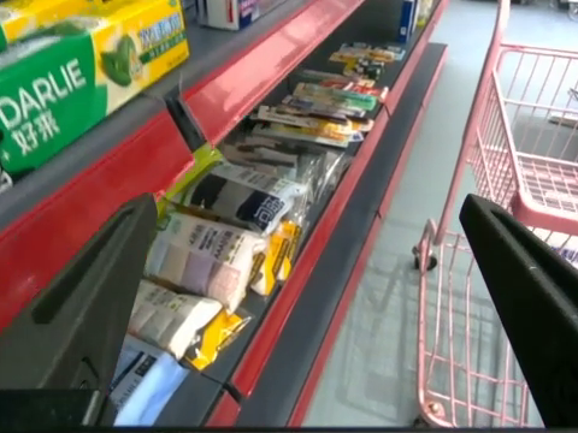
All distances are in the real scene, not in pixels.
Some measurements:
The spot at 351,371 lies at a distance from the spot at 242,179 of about 66.2 cm.
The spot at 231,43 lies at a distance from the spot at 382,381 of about 98.5 cm.
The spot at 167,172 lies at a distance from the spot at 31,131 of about 7.5 cm.
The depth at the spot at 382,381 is 105.6 cm.
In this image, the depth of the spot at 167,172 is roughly 24.5 cm.
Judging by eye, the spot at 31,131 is 19.3 cm from the camera.
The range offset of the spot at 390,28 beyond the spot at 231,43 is 114.9 cm.
